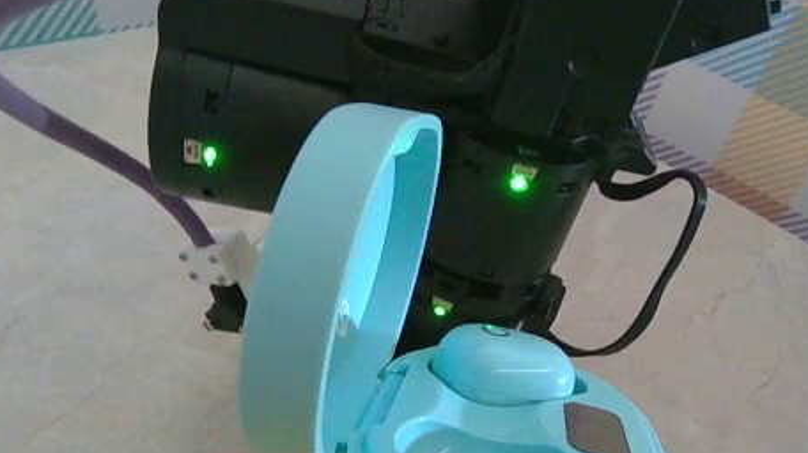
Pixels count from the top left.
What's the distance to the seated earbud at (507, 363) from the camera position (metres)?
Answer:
0.096 metres, roughly.
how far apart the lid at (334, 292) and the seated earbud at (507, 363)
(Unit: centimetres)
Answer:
That's roughly 3.6 centimetres.
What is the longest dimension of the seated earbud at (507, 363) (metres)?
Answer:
Looks like 0.020 metres.
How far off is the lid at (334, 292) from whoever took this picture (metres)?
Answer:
Roughly 0.065 metres from the viewpoint.
